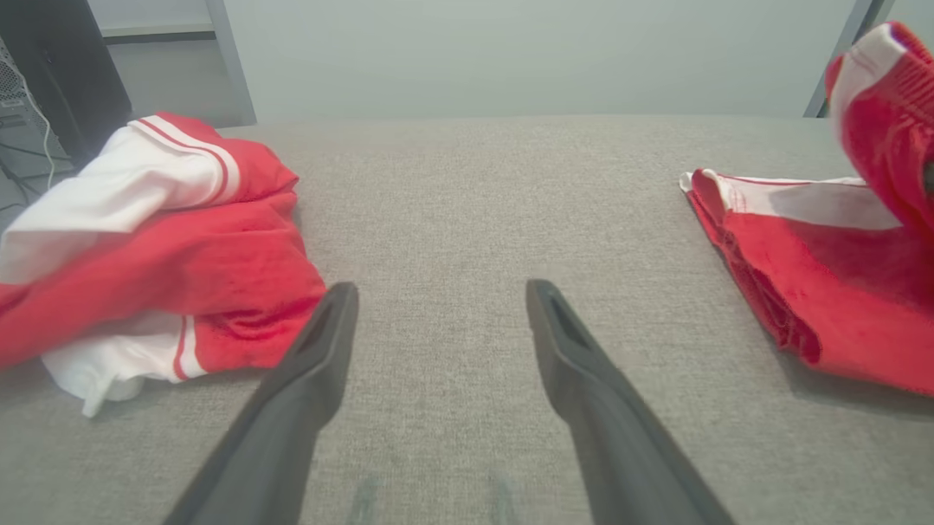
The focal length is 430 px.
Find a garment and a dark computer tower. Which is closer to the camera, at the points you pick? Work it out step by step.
Garment: pixel (151, 279), depth ≈ 16.1 cm
Dark computer tower: pixel (32, 8), depth ≈ 83.6 cm
Comparison: 16.1 < 83.6
Closer to the camera: garment
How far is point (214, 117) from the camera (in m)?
1.383
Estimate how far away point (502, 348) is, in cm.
19.0
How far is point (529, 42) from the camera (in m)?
0.632
